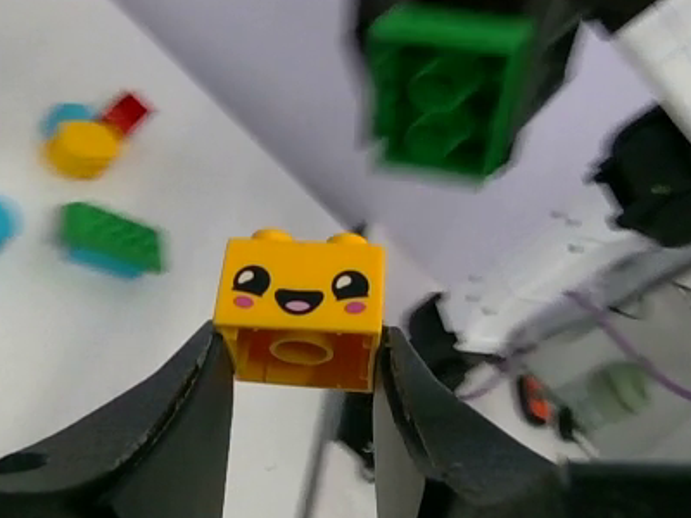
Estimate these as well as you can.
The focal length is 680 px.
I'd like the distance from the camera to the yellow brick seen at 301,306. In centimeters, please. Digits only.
13.1
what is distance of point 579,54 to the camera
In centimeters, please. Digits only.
79.2
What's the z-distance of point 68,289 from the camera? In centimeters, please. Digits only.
51.4
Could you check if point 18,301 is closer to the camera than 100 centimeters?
yes
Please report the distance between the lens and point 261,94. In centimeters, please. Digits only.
86.4
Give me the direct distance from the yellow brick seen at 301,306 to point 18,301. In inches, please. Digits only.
16.2
